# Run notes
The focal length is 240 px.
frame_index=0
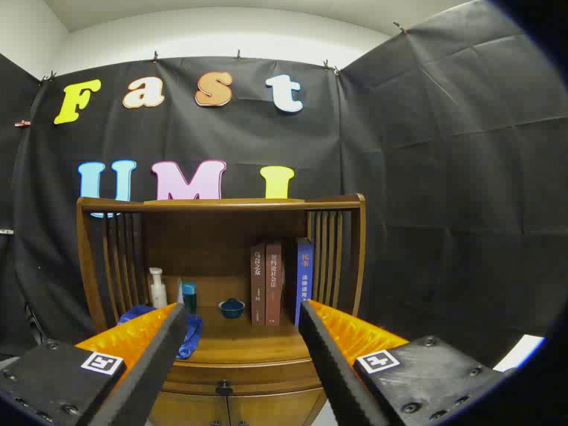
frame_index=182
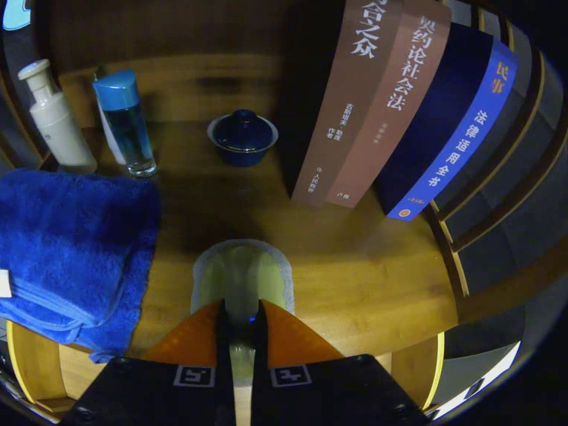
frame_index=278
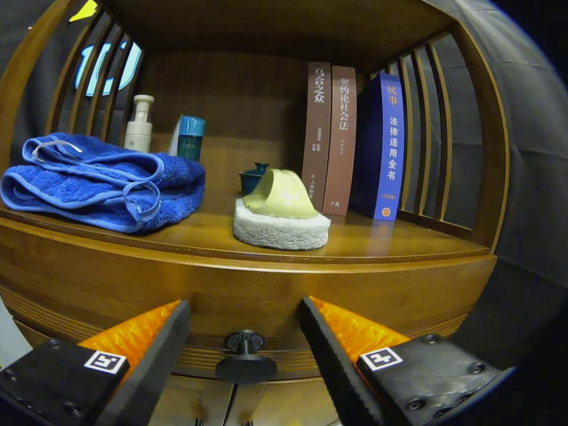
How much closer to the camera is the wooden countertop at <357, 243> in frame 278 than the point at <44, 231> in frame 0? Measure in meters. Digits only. 0.562
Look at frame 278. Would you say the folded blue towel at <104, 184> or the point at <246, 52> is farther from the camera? point at <246, 52>
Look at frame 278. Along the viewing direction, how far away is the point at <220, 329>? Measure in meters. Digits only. 0.135
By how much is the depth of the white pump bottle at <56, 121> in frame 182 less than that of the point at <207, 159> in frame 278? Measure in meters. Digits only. 0.307
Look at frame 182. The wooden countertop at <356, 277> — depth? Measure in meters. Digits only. 0.219
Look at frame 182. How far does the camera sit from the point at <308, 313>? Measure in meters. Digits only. 0.191
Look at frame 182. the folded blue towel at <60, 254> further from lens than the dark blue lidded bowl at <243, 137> no
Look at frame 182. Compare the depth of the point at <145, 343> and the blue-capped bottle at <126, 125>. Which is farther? blue-capped bottle at <126, 125>
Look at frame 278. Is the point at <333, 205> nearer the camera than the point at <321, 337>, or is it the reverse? point at <321, 337>
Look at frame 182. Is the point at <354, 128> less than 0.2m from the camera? yes
